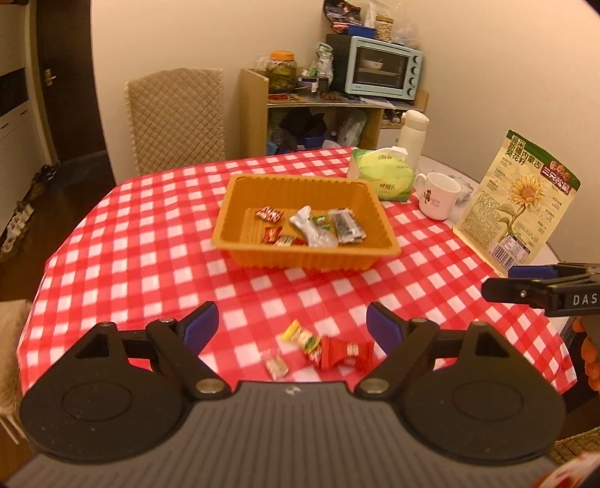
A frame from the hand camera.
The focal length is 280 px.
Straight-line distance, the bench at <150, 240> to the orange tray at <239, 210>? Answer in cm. approx 17.5 centimeters
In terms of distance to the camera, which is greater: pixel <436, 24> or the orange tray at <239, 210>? Pixel <436, 24> lies farther out.
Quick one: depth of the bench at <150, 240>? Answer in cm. It's 45.8 centimeters away.
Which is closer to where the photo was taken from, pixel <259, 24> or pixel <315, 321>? Pixel <315, 321> is nearer the lens.
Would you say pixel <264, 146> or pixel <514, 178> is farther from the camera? pixel <264, 146>
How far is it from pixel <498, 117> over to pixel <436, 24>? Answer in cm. roughly 58.8 centimeters
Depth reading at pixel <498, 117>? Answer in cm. Its depth is about 89.3 centimeters.
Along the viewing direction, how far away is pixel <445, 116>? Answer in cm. Close to 118.0 centimeters.
